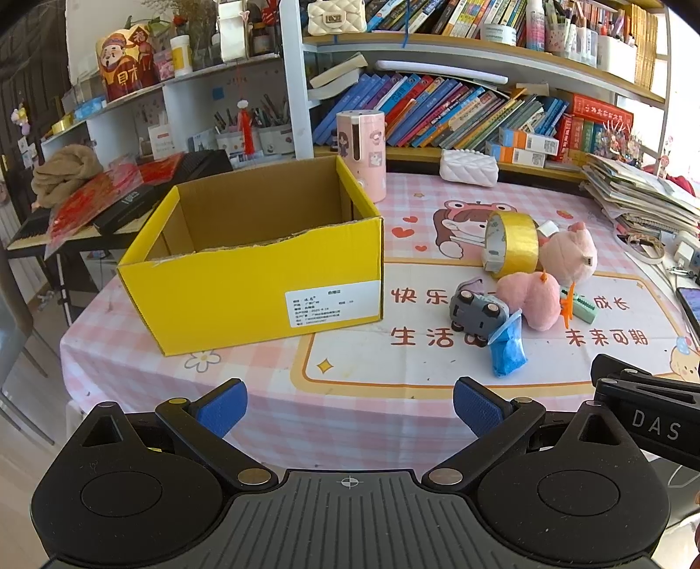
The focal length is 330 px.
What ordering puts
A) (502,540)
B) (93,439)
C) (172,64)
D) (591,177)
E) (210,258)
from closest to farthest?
(502,540)
(93,439)
(210,258)
(591,177)
(172,64)

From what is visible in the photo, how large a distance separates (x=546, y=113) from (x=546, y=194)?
0.231 metres

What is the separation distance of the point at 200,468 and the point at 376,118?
53.5 centimetres

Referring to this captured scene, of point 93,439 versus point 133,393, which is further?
point 133,393

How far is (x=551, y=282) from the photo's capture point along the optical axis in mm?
294

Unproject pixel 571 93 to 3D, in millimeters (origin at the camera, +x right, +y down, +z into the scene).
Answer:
(567, -540, 569)

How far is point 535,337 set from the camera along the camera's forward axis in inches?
11.98

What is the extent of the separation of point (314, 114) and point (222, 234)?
46.0 centimetres

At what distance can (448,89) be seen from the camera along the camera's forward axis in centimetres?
62.2

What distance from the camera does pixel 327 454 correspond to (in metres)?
0.317

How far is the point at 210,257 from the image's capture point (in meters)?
0.246

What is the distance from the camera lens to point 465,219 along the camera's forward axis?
19.99 inches

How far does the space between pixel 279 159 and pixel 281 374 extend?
0.712 m

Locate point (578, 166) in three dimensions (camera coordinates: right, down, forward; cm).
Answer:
(59.9, -35.9, 65.5)

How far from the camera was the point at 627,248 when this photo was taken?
431 mm

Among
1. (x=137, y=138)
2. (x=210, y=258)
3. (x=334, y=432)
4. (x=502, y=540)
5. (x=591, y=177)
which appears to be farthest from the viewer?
(x=137, y=138)

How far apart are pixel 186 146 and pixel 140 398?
2.583 feet

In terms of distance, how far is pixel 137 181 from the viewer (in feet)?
2.127

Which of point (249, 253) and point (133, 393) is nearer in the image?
point (249, 253)

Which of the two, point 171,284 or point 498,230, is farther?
point 498,230

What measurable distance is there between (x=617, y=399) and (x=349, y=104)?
2.604 ft

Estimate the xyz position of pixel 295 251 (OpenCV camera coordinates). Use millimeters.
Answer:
(-46, -42, 263)

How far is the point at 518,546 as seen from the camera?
0.124ft
